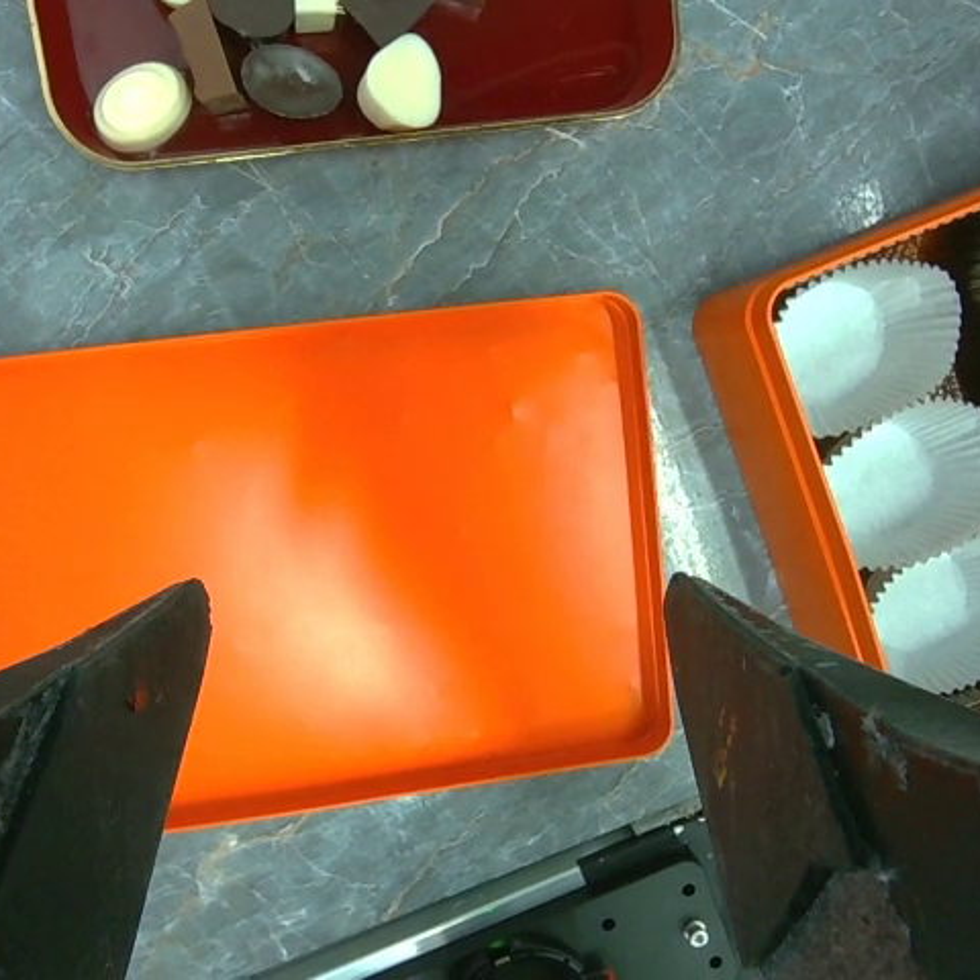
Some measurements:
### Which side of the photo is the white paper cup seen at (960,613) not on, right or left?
left

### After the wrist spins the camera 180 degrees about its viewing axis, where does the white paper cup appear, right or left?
left

